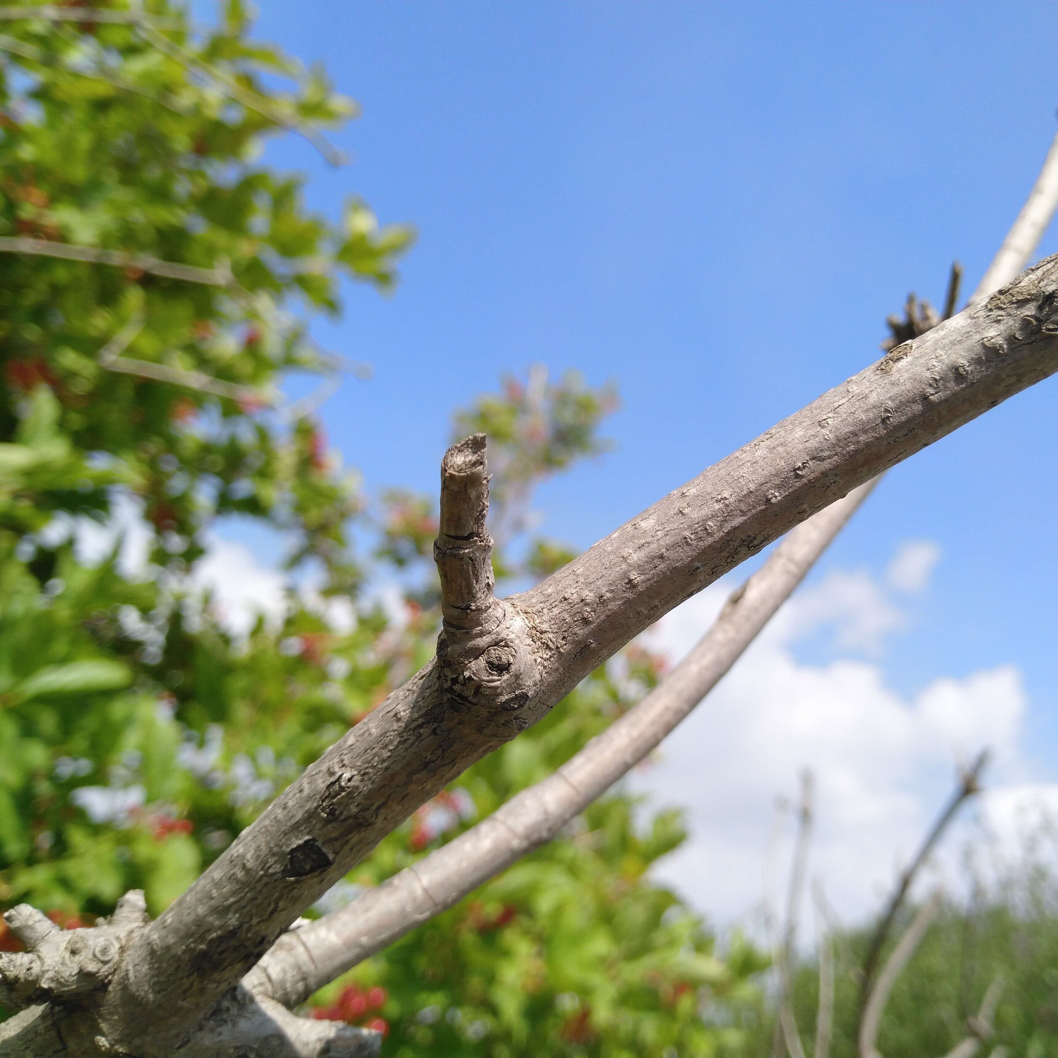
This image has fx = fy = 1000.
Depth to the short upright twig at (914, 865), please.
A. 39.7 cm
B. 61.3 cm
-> A. 39.7 cm
